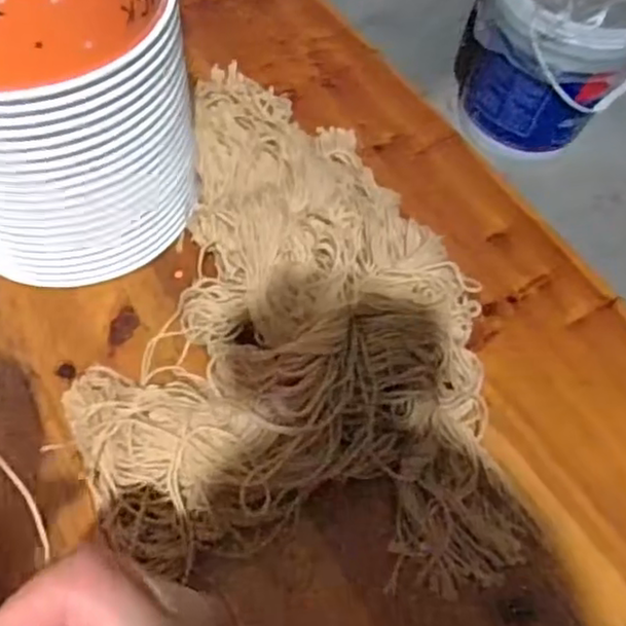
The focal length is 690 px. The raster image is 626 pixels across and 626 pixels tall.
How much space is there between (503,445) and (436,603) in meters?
0.098

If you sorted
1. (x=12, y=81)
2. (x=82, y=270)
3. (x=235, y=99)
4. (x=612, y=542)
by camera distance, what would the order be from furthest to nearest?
1. (x=235, y=99)
2. (x=82, y=270)
3. (x=612, y=542)
4. (x=12, y=81)

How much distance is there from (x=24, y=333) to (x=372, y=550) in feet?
0.801

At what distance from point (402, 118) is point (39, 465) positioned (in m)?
0.364

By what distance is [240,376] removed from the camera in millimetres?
372

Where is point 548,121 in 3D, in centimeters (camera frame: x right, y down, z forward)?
(46.7, -38.1, 137.4)

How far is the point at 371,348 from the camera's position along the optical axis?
14.75 inches

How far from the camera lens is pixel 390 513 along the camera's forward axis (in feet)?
1.255

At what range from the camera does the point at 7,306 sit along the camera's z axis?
0.440m

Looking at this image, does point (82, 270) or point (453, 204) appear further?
point (453, 204)

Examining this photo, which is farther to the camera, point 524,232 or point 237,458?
point 524,232

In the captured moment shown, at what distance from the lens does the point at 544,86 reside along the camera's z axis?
51.68 inches

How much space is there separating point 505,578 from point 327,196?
232 mm

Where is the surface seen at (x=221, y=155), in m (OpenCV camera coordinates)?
(-0.061, -0.104, 0.450)

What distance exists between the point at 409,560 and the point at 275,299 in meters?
0.153

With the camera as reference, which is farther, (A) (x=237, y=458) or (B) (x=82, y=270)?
(B) (x=82, y=270)

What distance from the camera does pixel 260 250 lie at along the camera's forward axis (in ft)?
1.326

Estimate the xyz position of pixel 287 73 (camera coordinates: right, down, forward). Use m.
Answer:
(-0.022, -0.201, 0.567)

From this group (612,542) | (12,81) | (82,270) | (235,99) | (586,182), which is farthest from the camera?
(586,182)

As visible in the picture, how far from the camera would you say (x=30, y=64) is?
0.972 feet

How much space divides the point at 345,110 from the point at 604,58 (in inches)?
35.06

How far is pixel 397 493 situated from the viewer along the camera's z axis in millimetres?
383

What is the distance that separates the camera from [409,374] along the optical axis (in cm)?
37.7
